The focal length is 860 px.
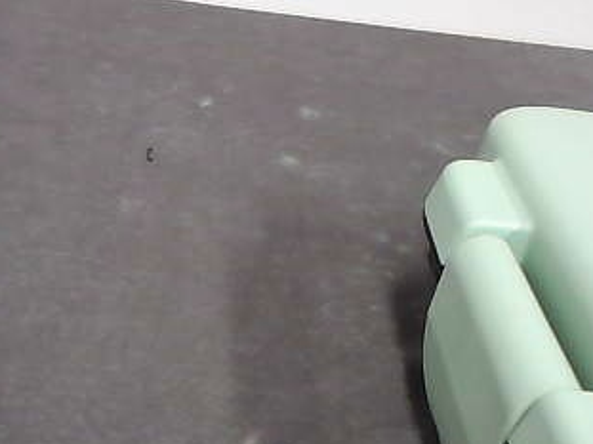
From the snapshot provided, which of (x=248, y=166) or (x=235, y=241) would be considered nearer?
(x=235, y=241)

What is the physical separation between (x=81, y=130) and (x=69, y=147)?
0.023m

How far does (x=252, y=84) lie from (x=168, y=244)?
209mm

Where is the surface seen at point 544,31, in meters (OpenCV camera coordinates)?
(0.203, -0.156, 0.733)

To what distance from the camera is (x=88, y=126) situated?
18.59 inches

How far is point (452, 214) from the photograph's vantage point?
29.3cm

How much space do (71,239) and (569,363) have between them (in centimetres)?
22.2

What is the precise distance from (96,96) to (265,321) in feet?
0.736

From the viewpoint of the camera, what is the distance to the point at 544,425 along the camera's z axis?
0.204m

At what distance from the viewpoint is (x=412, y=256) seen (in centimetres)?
40.5

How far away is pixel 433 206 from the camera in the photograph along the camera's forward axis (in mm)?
313

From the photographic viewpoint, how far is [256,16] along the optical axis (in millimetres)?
689

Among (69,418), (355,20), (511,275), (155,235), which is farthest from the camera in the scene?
(355,20)

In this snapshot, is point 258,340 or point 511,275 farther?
point 258,340

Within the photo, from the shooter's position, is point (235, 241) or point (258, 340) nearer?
point (258, 340)

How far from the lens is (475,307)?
25.4 centimetres

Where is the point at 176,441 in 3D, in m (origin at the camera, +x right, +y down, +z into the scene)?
(-0.039, 0.072, 0.279)

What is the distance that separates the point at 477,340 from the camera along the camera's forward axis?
0.810ft

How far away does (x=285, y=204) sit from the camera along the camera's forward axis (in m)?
0.428

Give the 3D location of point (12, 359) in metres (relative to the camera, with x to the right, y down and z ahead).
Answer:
(-0.100, 0.049, 0.301)

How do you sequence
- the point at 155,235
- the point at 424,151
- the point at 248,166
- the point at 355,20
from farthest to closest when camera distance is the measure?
the point at 355,20 → the point at 424,151 → the point at 248,166 → the point at 155,235

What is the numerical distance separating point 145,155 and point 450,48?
32.7cm
